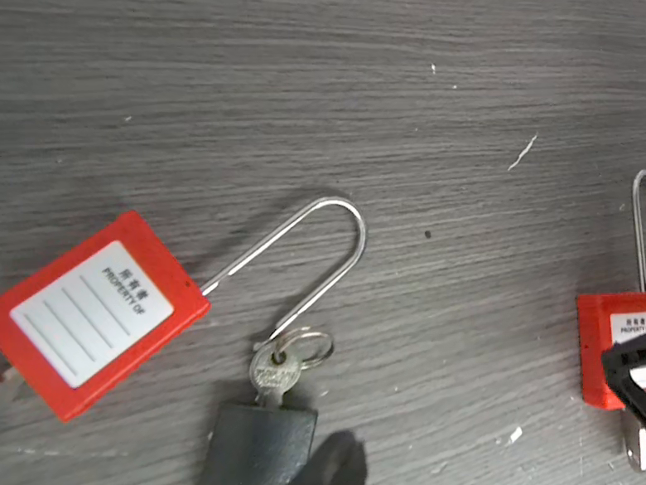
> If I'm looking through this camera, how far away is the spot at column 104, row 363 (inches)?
8.0 in
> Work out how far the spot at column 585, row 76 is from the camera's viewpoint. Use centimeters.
26.1 cm
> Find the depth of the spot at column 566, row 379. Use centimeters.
24.4 cm
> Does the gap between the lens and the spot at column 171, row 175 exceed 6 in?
Yes
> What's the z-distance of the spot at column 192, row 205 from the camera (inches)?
9.1 in
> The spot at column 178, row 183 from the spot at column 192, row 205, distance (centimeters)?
0.9 cm
